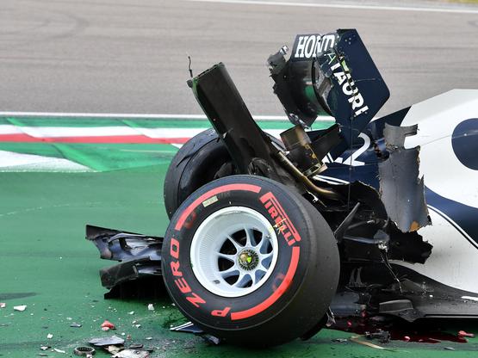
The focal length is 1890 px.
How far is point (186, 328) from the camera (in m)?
9.109
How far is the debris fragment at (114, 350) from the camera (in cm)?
890.6
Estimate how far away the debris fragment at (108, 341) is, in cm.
903.1
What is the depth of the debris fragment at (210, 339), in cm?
902.3
